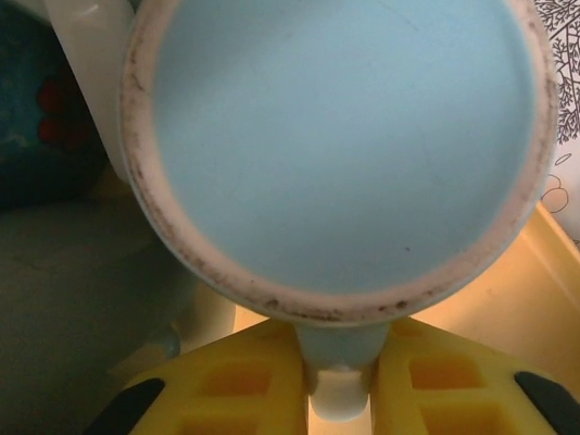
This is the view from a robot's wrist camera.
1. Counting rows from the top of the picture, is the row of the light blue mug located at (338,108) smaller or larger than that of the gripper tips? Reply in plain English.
The row number is smaller for the light blue mug located at (338,108).
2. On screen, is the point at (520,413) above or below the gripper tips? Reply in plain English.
In the photo, the point at (520,413) is below the gripper tips.
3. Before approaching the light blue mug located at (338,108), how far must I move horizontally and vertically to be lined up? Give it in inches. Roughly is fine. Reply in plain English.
Before approaching the light blue mug located at (338,108), the arm must first move 0 inches left and 2 inches up.
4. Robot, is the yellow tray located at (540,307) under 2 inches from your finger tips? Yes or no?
No.
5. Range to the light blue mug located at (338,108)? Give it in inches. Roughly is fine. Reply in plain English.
From the lens, the light blue mug located at (338,108) is about 2 inches away.
